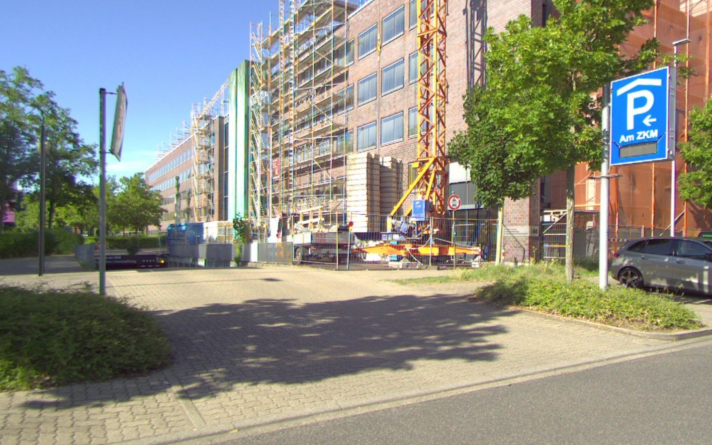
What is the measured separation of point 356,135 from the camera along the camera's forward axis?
35.2 meters

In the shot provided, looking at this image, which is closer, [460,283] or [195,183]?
[460,283]

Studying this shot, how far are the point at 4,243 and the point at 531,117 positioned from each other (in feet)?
123

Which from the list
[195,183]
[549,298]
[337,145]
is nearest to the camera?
[549,298]

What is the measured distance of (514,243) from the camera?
22.5 metres

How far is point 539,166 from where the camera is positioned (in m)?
10.1

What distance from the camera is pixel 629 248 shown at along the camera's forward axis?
46.8ft

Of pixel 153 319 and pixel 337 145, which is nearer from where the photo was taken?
pixel 153 319

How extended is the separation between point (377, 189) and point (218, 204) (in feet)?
149

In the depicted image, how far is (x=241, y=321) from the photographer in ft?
25.6

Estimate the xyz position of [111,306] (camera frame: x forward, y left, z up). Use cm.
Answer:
(557, 276, -91)

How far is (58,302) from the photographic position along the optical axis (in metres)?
5.50

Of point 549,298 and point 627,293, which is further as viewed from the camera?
point 549,298

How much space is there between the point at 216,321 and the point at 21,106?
36695mm

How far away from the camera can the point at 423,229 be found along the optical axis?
2314 centimetres

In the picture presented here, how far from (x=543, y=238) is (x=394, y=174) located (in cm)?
903

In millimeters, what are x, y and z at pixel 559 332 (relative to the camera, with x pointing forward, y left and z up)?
(7743, -3192, -1666)

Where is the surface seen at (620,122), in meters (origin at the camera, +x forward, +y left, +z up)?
(9.12, -4.84, 1.74)

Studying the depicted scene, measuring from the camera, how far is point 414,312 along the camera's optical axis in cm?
902

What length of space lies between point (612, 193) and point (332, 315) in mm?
19189

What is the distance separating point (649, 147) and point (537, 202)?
16.7 m

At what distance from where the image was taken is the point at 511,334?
7.60 metres

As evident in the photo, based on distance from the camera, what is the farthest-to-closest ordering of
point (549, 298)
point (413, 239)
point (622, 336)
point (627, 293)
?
point (413, 239) > point (549, 298) > point (627, 293) > point (622, 336)
